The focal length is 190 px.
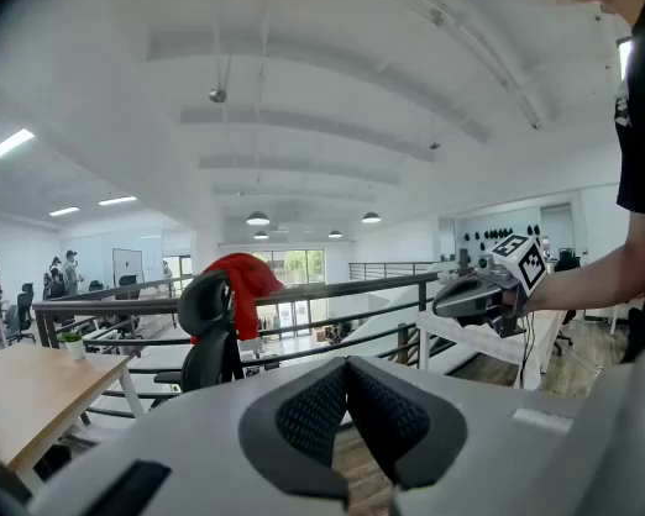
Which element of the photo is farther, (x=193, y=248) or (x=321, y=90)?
(x=193, y=248)

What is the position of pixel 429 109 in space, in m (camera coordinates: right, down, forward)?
(1.641, -2.444, 2.248)

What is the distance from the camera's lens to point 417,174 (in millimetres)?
4850

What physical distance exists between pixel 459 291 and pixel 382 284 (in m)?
0.981

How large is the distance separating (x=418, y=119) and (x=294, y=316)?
350.11 inches

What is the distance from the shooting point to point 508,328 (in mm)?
209

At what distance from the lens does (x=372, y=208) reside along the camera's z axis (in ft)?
22.929

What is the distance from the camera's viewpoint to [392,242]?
6281 mm

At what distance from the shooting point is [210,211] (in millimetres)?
5651

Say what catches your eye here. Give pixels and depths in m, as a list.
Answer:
- black office chair (206, 346): 0.388 m
- red garment (247, 280): 0.524 m

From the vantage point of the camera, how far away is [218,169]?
4.302 meters

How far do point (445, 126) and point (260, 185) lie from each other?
5034 millimetres

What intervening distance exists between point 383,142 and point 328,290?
4.014 metres

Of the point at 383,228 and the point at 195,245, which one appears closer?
the point at 195,245

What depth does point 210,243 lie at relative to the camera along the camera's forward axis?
6068 mm

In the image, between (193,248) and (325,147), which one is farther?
(193,248)

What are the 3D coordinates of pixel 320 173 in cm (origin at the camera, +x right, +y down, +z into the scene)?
(-8.5, -230.1, 485.4)

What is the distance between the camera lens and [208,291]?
1.501 feet
